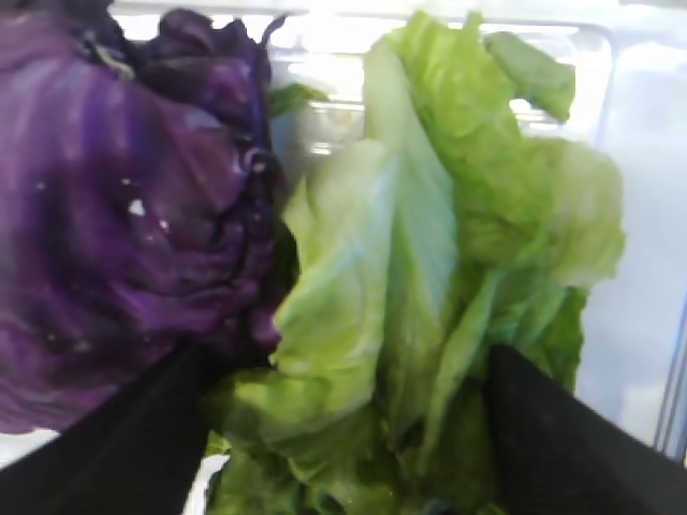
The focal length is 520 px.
Input: Side of the lettuce at [429, 278] with respect to the end effector: left or right? Reply in plain English.
Output: With the gripper as reference, the lettuce at [429, 278] sits to the right.
Input: I'd like the distance from the camera to the cabbage at [119, 215]. Reply in plain English.
Output: The distance from the camera to the cabbage at [119, 215] is 3.7 inches.
Input: need to line up on the cabbage at [119, 215], how much each way
Reply in plain English.
Output: Relative to where the gripper currently aims, the cabbage at [119, 215] lies 1.6 inches left and 1.7 inches up.
Input: In camera terms, does the TCP go up or down to point at the lettuce at [429, 278]? Reply in plain English.
Output: To point right at the lettuce at [429, 278], the image-frame shift for the gripper is up.
